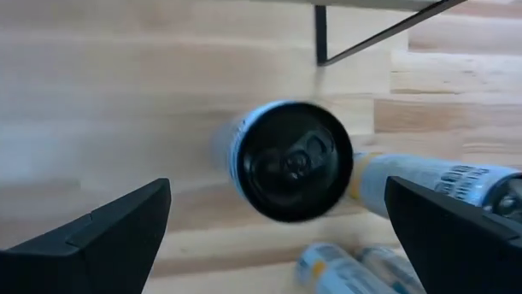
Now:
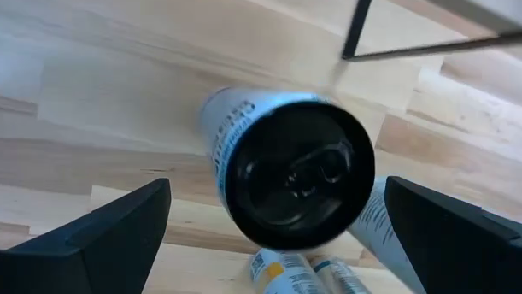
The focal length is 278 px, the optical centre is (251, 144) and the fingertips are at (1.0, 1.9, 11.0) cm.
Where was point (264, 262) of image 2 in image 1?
[307, 264]
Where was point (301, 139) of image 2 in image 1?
[286, 134]
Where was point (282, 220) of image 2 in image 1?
[291, 200]
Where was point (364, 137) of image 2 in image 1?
[334, 120]
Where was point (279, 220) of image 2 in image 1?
[289, 200]
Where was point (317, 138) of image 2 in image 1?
[298, 131]
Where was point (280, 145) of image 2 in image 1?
[272, 142]
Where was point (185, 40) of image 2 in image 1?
[185, 92]
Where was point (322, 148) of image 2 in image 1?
[304, 136]
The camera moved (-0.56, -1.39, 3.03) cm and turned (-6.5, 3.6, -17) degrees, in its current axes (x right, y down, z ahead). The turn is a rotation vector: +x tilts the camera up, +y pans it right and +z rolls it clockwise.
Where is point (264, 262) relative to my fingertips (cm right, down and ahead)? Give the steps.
Same point in image 1: (307, 264)
Lens distortion: small
Without the rotation = (307, 264) rotated by (6.5, -3.6, 17) degrees = (256, 236)
Disparity in y = 236 - 262 = -26 px
Pixels from centre = 236 - 144 = 92 px
Depth = (focal length * move down - pixels from centre * move ahead) / disparity = (278 * (-1.39) - 92 * 3.03) / (-26) = (-386.42 - 278.76) / (-26) = -665.18 / (-26) = 25.6 cm
Right of the camera = (x - centre x) * depth / focal length = (264 - 251) * 25.6 / 278 = 1.2 cm
Down from the camera = (y - centre y) * depth / focal length = (262 - 144) * 25.6 / 278 = 10.9 cm
From the fingertips = (right, down, depth) - fingertips = (1.2, 10.9, 25.6) - (1.0, 1.9, 11.0) = (0.2, 9.0, 14.6) cm
Between the fingers? no
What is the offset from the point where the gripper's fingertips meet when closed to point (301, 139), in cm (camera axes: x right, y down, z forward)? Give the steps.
Same point in image 1: (286, 134)
Lens distortion: small
Without the rotation = (286, 134) rotated by (6.5, -3.6, 17) degrees = (275, 111)
Disparity in y = 111 - 139 = -28 px
Pixels from centre = 111 - 144 = -33 px
Depth = (focal length * move down - pixels from centre * move ahead) / disparity = (278 * (-1.39) - (-33) * 3.03) / (-28) = (-386.42 - (-99.99)) / (-28) = -286.43 / (-28) = 10.2 cm
Right of the camera = (x - centre x) * depth / focal length = (301 - 251) * 10.2 / 278 = 1.8 cm
Down from the camera = (y - centre y) * depth / focal length = (139 - 144) * 10.2 / 278 = -0.2 cm
From the fingertips = (right, down, depth) - fingertips = (1.8, -0.2, 10.2) - (1.0, 1.9, 11.0) = (0.8, -2.1, -0.8) cm
Between the fingers? no
